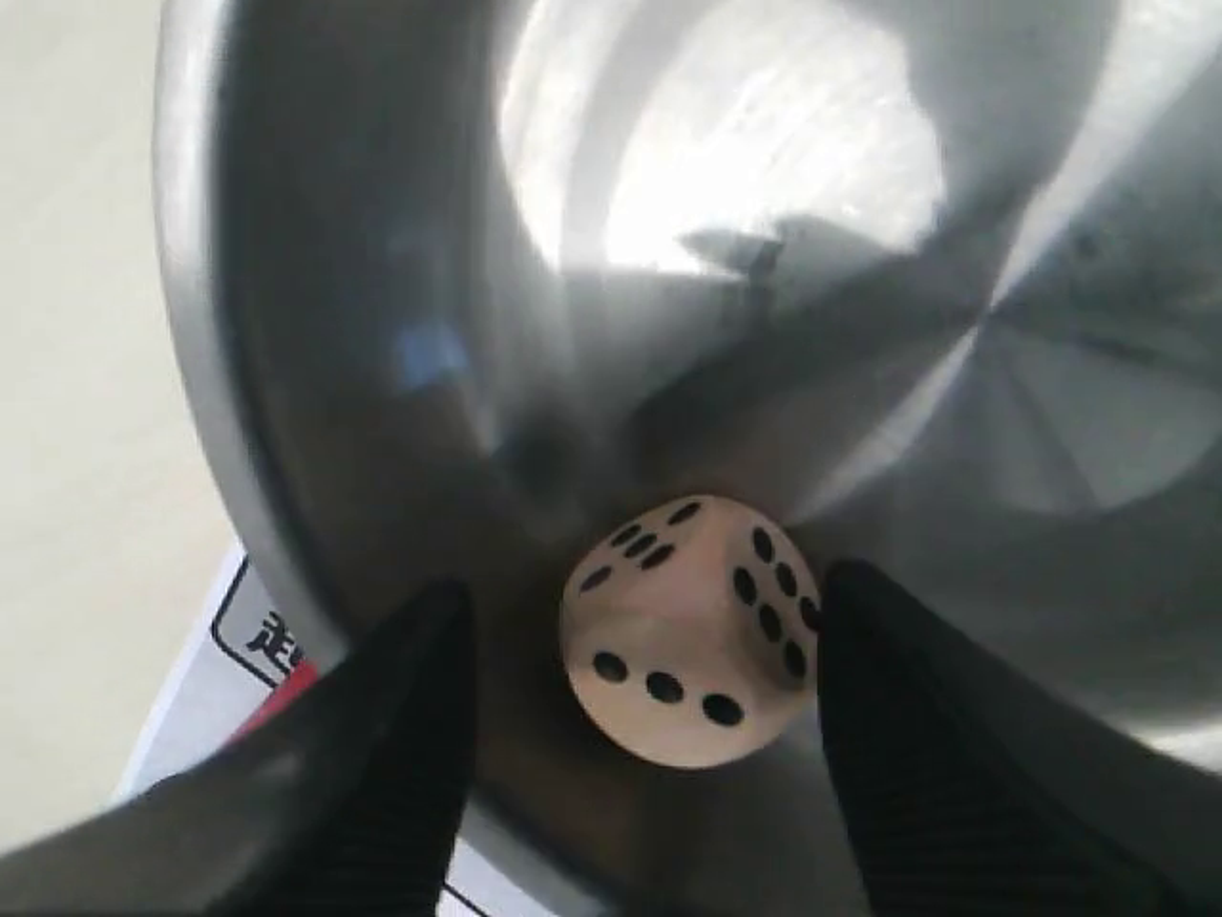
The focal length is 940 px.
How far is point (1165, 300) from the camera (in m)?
0.114
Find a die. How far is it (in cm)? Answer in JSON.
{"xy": [690, 610], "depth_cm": 12.2}
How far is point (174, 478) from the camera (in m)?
0.189
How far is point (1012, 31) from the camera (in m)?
0.109
